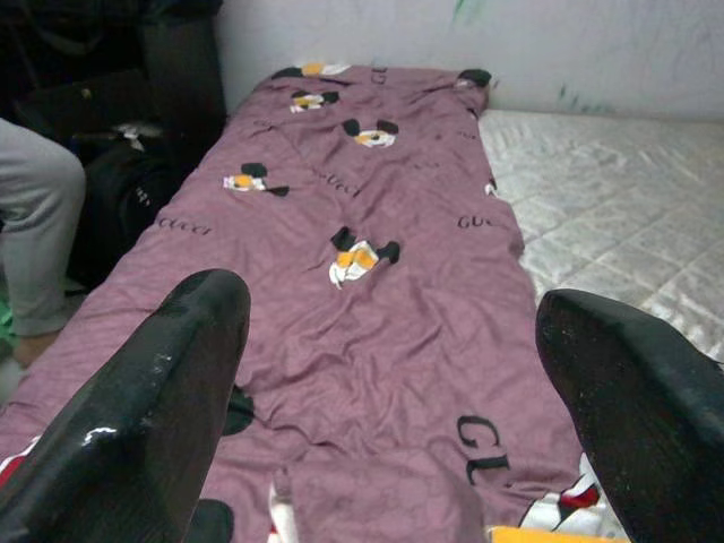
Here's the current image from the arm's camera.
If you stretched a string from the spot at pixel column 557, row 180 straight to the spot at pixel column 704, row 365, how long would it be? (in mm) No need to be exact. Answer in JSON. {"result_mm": 937}
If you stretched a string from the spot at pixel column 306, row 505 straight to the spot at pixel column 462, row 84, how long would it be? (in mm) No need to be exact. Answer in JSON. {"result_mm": 1111}
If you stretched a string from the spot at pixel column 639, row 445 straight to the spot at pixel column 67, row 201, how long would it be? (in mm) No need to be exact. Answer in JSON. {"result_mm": 1003}
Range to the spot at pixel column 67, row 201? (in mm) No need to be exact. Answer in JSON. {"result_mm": 855}
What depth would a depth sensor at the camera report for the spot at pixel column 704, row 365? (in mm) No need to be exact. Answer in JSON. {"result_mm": 63}
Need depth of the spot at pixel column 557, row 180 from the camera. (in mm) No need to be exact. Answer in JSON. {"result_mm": 917}
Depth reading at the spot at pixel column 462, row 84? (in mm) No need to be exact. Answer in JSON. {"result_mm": 1175}
